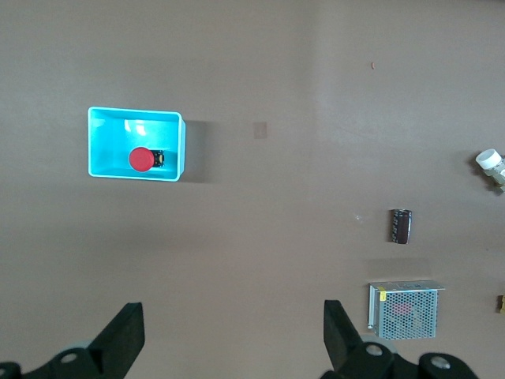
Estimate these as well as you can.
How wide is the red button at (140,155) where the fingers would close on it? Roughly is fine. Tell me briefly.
The real-world width of the red button at (140,155) is close to 4cm.
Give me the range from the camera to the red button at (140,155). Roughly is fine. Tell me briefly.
The red button at (140,155) has a depth from the camera of 47cm.
